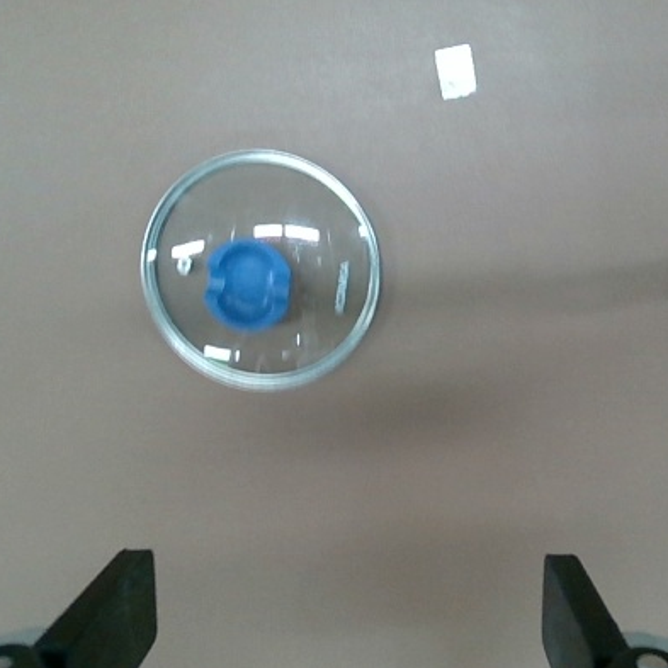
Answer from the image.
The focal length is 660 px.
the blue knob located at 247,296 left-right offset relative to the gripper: 3 in to the left.
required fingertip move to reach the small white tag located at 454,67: 2 in to the right, 8 in up, 12 in forward.
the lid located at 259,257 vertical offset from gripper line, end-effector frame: 3 in up.
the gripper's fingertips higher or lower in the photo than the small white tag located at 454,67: Lower.
